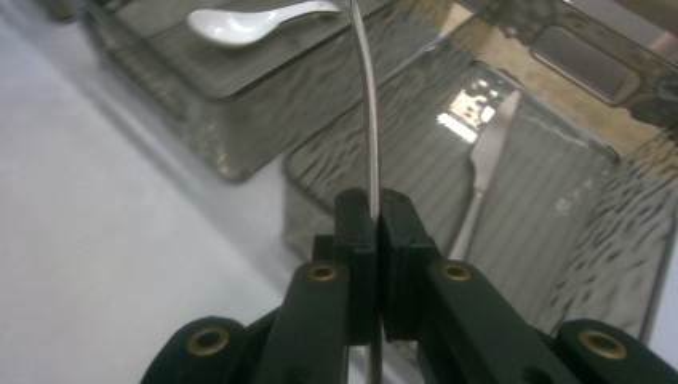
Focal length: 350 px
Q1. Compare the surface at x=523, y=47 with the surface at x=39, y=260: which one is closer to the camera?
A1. the surface at x=39, y=260

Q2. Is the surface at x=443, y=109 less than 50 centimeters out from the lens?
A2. yes

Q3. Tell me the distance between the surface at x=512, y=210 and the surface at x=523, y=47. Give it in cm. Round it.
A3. 15 centimeters

